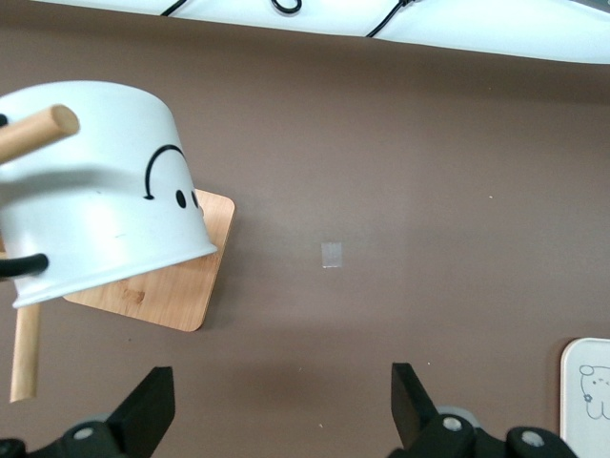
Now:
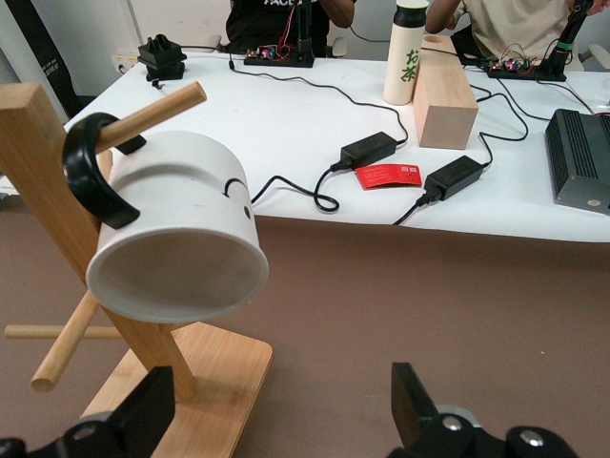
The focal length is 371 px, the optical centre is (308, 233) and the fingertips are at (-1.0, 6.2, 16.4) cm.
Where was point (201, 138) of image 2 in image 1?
[94, 95]
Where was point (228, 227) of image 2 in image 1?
[163, 251]
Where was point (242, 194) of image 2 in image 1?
[172, 170]
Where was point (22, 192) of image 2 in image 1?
out of view
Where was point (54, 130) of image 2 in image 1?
out of view
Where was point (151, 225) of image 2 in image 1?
[70, 282]
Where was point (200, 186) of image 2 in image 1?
[112, 201]
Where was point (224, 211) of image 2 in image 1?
[152, 228]
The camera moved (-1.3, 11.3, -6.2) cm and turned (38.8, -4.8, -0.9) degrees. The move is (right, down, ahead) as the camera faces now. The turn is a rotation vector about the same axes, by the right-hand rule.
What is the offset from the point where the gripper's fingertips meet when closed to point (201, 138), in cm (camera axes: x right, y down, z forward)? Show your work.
Same point in image 1: (94, 95)
Lens distortion: small
Without the rotation = (94, 95) rotated by (-38.8, 4.8, 0.9) degrees = (137, 354)
Disparity in y = 354 - 138 = 216 px
Pixels from centre = 354 - 233 = 121 px
Depth = (focal length * move down - pixels from centre * move ahead) / disparity = (371 * 11.3 - 121 * (-6.2)) / 216 = (4192.3 - (-750.2)) / 216 = 4942.5 / 216 = 22.9 cm
Right of the camera = (x - centre x) * depth / focal length = (201 - 308) * 22.9 / 371 = -6.6 cm
Down from the camera = (y - centre y) * depth / focal length = (138 - 233) * 22.9 / 371 = -5.9 cm
From the fingertips = (right, down, depth) - fingertips = (-6.6, -5.9, 22.9) - (-1.0, 6.2, 16.4) = (-5.6, -12.1, 6.5) cm
If I closed now, would that point be between the fingertips? no
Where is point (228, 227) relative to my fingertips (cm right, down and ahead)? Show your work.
Same point in image 1: (163, 251)
Lens distortion: small
Without the rotation = (163, 251) rotated by (-38.8, 4.8, 0.9) degrees = (156, 552)
Disparity in y = 552 - 227 = 325 px
Pixels from centre = 552 - 233 = 319 px
Depth = (focal length * move down - pixels from centre * move ahead) / disparity = (371 * 11.3 - 319 * (-6.2)) / 325 = (4192.3 - (-1977.8)) / 325 = 6170.1 / 325 = 19.0 cm
Right of the camera = (x - centre x) * depth / focal length = (228 - 308) * 19.0 / 371 = -4.1 cm
Down from the camera = (y - centre y) * depth / focal length = (227 - 233) * 19.0 / 371 = -0.3 cm
From the fingertips = (right, down, depth) - fingertips = (-4.1, -0.3, 19.0) - (-1.0, 6.2, 16.4) = (-3.1, -6.5, 2.6) cm
If I closed now, would that point be between the fingertips? no
